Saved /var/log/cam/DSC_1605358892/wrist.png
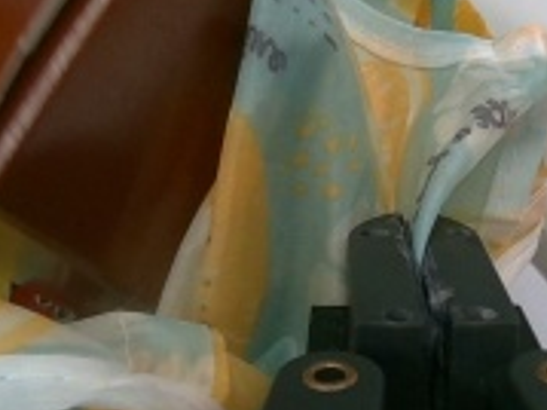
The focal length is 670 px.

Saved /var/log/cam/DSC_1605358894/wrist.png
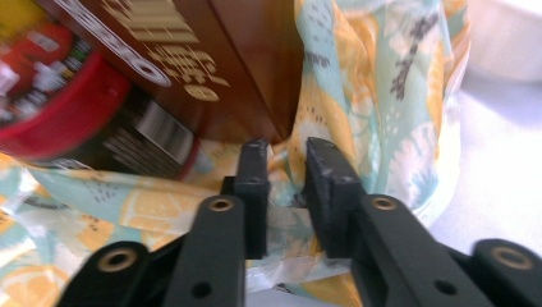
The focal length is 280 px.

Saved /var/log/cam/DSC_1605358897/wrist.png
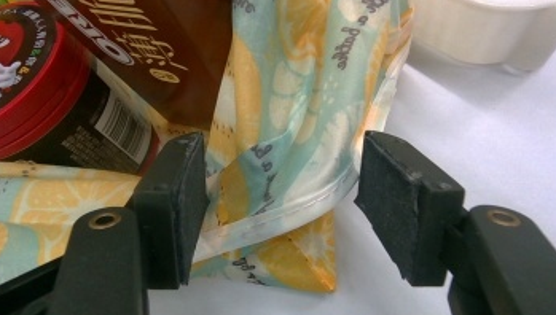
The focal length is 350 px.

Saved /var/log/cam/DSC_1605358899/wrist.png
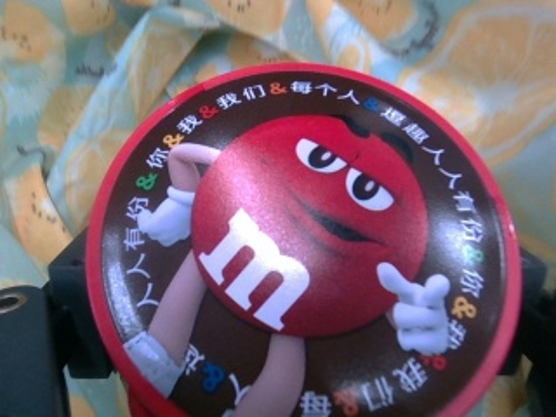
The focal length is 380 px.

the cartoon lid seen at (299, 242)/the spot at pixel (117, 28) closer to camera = cartoon lid seen at (299, 242)
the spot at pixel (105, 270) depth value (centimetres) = 6.4
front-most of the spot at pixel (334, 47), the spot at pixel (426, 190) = spot at pixel (426, 190)
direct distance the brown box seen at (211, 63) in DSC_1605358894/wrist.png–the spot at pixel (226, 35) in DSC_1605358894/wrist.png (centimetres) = 1.4
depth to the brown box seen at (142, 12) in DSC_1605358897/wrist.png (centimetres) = 9.0
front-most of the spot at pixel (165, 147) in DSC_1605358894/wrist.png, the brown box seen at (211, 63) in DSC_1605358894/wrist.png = brown box seen at (211, 63) in DSC_1605358894/wrist.png
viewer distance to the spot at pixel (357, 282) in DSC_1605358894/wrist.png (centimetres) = 7.0
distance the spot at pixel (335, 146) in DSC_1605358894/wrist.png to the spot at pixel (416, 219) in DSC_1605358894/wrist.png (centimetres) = 3.3
